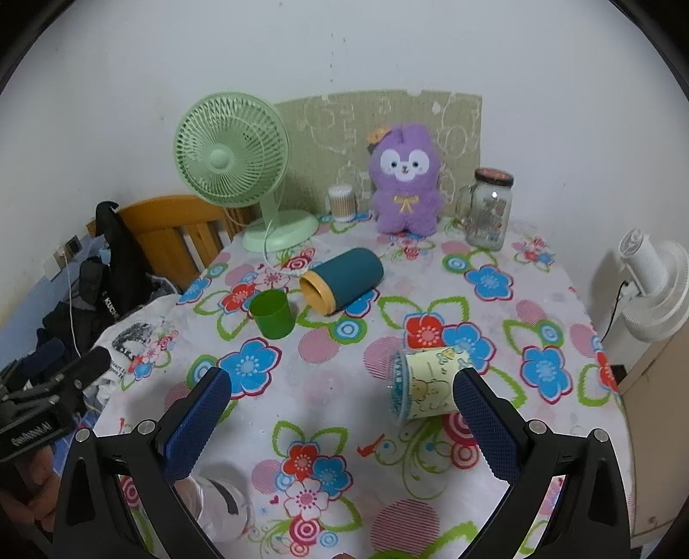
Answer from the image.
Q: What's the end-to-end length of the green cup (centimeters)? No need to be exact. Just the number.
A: 7
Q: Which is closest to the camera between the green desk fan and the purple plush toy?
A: green desk fan
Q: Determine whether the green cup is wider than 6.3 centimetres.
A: no
